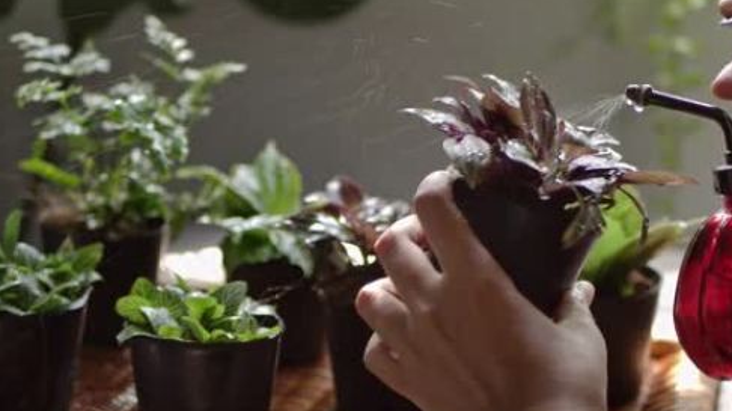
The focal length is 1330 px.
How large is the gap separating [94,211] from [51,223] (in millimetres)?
35

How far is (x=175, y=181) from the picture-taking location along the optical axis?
3.65ft

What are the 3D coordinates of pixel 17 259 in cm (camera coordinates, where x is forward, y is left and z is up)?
(91, 24, -4)

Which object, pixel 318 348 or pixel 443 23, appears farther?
pixel 318 348

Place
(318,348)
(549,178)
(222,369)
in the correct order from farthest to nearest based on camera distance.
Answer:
(318,348) → (222,369) → (549,178)

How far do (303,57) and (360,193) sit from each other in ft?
0.35

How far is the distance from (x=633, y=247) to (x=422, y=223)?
12.6 inches

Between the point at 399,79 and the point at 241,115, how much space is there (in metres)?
0.31

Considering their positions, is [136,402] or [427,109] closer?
[427,109]

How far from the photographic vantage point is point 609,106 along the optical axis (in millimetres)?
791

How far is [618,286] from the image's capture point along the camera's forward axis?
3.05 ft

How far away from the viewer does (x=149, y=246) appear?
1039mm

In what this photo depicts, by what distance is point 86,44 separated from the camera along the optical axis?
3.26ft

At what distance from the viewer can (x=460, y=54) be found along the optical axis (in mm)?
796

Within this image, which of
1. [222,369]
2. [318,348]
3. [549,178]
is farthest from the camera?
[318,348]

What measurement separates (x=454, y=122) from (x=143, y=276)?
0.40m

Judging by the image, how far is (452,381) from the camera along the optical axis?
0.63 meters

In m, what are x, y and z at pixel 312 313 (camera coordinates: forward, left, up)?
(1.01, 0.04, -0.08)

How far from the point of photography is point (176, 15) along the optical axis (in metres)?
1.08

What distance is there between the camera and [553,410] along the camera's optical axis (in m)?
0.59

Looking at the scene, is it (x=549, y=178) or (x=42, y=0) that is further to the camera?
(x=42, y=0)

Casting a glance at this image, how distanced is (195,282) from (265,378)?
258 mm

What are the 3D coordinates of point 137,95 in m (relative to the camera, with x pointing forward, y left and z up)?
(0.97, 0.16, 0.08)
